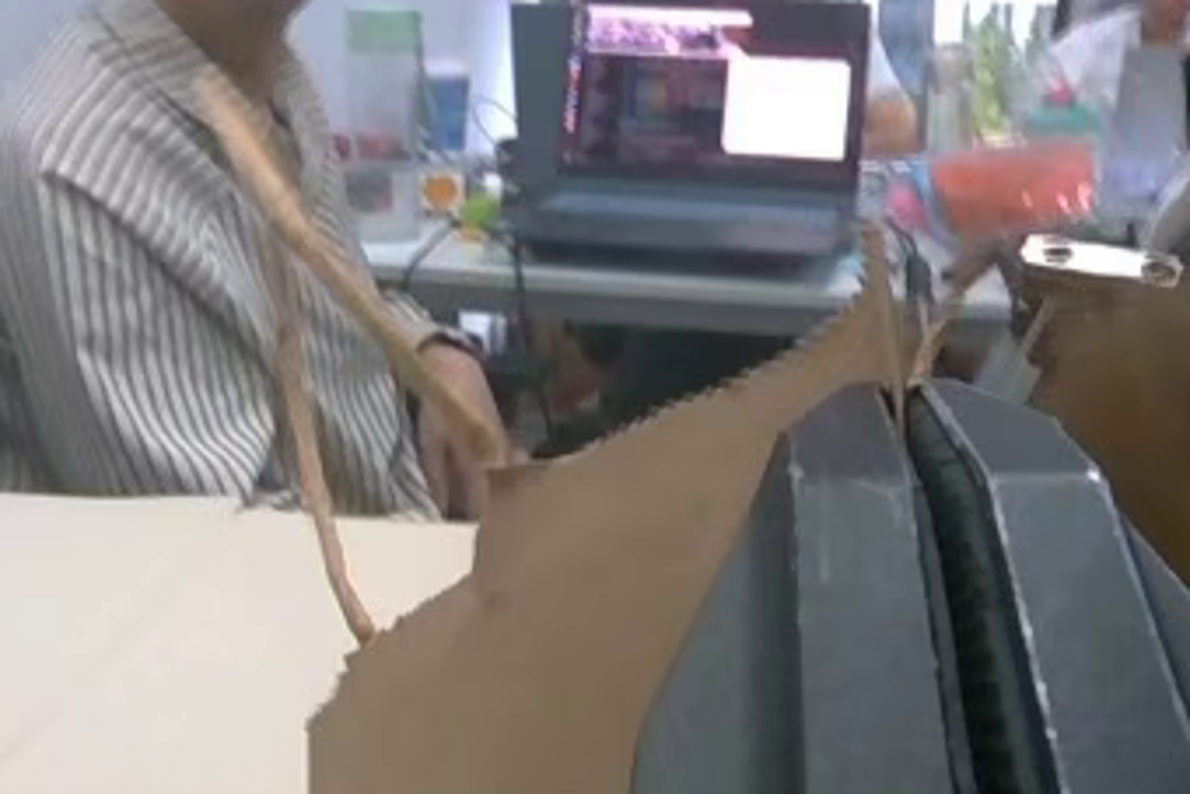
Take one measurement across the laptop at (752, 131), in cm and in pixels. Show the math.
True span ≈ 29.5 cm
Edge pixels: (561, 124), (859, 136)
Apparent span = √((859 - 561)² + (136 - 124)²) = 298 px
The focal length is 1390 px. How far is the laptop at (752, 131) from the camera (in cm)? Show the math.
Depth = focal length · true span / apparent span = 1390 · 29.5 / 298 = 137.6 cm
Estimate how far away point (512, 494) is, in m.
0.149
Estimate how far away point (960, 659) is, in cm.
7.0
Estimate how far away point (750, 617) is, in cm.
7.1
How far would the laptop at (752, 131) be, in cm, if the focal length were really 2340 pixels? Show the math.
Depth = focal length · true span / apparent span = 2340 · 29.5 / 298 = 231.6 cm
